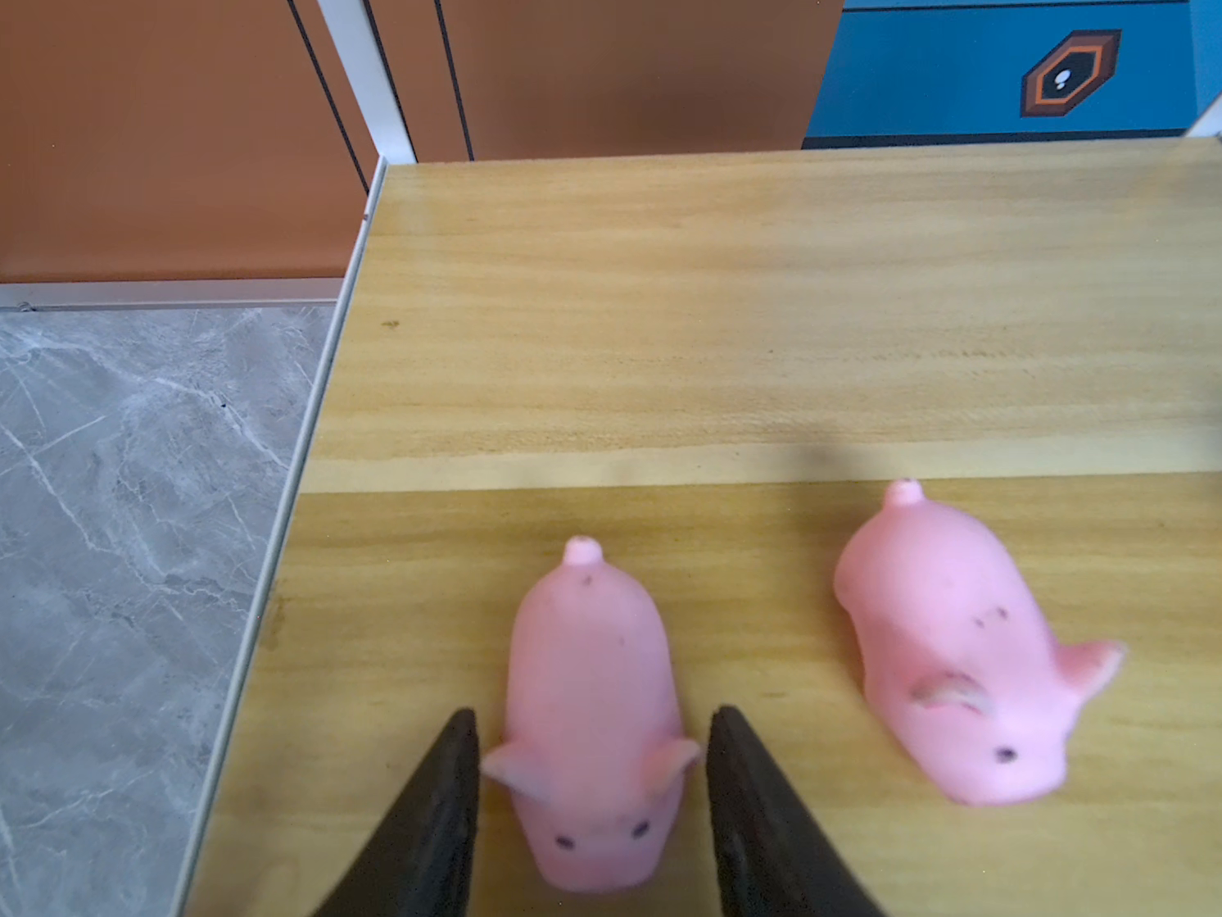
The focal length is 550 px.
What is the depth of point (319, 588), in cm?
12.1
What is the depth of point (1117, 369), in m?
0.143
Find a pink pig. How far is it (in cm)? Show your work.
Location: (979, 692)
Endpoints: (892, 730), (1023, 580)
Apparent size = √((1023 − 892)² + (730 − 580)²) = 199 px
Real size ≈ 3.3 cm
Depth = focal length × real size / apparent size = 550 × 3.3 / 199 = 9.1 cm
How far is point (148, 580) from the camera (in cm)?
28.9
